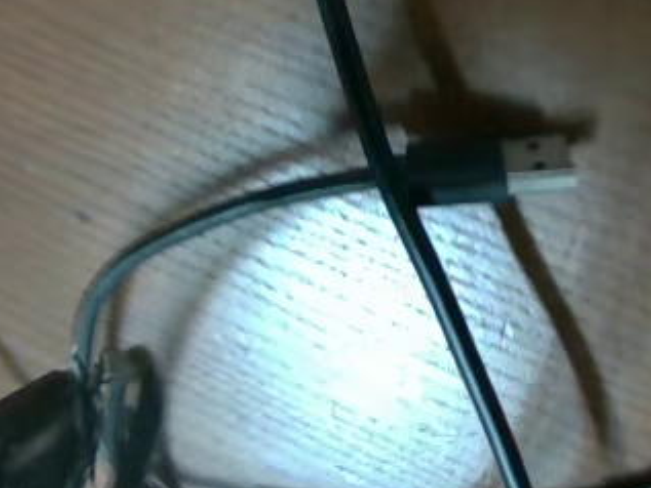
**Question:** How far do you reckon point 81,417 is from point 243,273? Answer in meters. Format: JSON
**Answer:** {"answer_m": 0.058}

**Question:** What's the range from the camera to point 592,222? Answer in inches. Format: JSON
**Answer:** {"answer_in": 4.9}

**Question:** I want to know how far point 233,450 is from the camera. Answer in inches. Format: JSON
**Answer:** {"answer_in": 7.1}

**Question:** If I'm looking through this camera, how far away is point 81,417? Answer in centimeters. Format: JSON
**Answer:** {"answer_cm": 10.4}

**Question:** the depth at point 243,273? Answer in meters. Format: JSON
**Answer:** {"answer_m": 0.156}

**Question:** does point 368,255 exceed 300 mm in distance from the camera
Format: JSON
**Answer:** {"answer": false}

